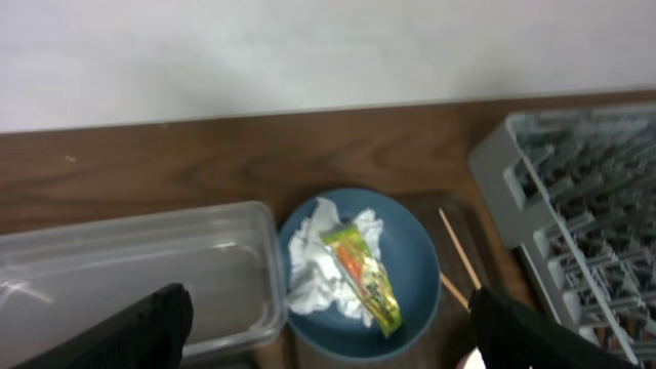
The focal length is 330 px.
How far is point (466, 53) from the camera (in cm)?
51.3
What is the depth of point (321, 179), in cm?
49.7
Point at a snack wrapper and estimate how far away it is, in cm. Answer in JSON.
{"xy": [363, 270], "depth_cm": 41.0}
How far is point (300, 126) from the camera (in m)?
0.536
